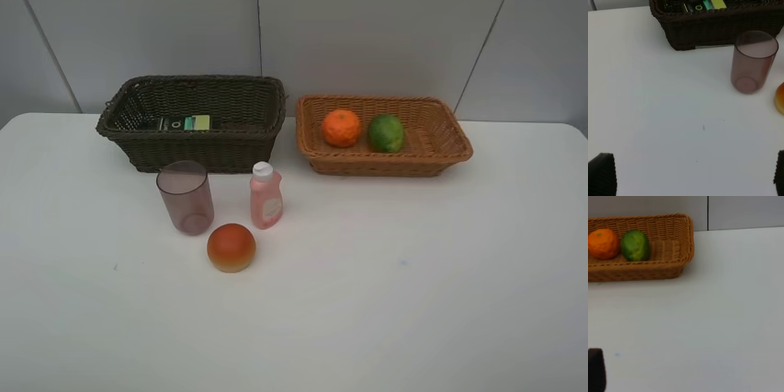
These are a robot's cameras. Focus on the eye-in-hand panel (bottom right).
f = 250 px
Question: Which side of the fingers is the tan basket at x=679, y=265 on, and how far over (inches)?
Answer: It's 1.0 inches left.

